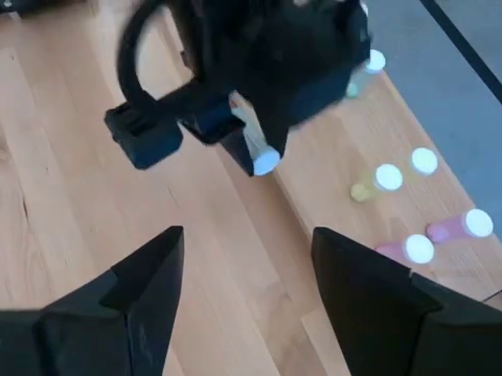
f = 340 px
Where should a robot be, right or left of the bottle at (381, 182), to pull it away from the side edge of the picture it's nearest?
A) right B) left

B

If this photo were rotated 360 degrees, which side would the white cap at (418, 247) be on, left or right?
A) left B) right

B

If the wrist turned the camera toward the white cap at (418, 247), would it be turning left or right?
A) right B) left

A

